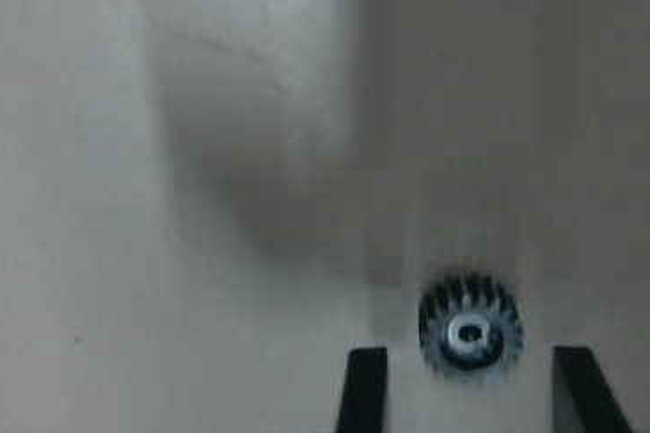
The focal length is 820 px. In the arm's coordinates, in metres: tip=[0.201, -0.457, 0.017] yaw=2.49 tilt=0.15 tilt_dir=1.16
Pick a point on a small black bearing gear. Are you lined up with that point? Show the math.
Small black bearing gear: pixel (469, 329)
Going straight down, the gripper lands at: (459, 336)
Offset right in the picture ≈ 0.002 m
Offset up in the picture ≈ 0.000 m
Picture right, in the arm's axes = (cos(yaw), sin(yaw)) = (cos(2.49), sin(2.49)) = (-0.795, 0.606)
Picture up, in the arm's axes = (-sin(yaw), cos(yaw)) = (-0.606, -0.795)
Move = offset right × picture right + offset up × picture up = 0.002 × (-0.795, 0.606) + 0.000 × (-0.606, -0.795) = (-0.002, 0.001) m
Target = tip + move = (0.201, -0.457) + (-0.002, 0.001) = (0.199, -0.456) m
Distance to move = √((-0.002)² + 0.001²) = 0.002 m
Lined up (within 0.02 m)? 0.002 < 0.02, so yes
